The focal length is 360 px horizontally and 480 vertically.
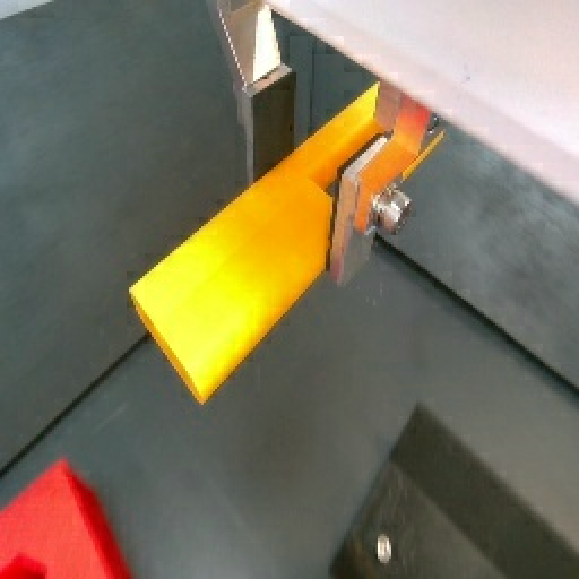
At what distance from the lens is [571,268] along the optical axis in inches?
12.01

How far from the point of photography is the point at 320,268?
0.465 feet

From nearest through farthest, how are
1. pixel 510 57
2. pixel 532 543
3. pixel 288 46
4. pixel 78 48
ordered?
pixel 510 57 → pixel 532 543 → pixel 78 48 → pixel 288 46

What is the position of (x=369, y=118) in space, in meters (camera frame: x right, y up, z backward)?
(0.045, 0.067, -0.182)

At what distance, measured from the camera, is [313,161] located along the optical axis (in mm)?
163

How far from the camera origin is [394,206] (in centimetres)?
11.5

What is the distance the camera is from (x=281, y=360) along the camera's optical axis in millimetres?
318

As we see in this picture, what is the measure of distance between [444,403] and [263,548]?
0.570 ft

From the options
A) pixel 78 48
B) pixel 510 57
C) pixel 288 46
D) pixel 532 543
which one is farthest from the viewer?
pixel 288 46

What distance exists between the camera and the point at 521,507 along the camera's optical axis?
0.753ft

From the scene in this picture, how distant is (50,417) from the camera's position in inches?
10.88

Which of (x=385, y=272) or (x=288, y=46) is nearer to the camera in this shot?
(x=385, y=272)

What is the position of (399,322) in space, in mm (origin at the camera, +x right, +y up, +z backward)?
(112, -22, -341)

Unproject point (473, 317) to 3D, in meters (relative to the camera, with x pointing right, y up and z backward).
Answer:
(0.187, -0.019, -0.345)

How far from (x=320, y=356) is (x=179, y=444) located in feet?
0.430

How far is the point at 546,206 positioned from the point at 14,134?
440 millimetres

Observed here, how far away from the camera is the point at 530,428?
294 millimetres

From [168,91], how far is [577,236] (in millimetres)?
376

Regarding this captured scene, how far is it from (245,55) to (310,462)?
0.733ft

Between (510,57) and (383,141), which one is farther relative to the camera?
(383,141)

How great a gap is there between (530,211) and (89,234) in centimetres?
38.7

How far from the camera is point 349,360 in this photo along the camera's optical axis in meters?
0.320

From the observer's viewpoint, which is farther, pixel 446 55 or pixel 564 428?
pixel 564 428
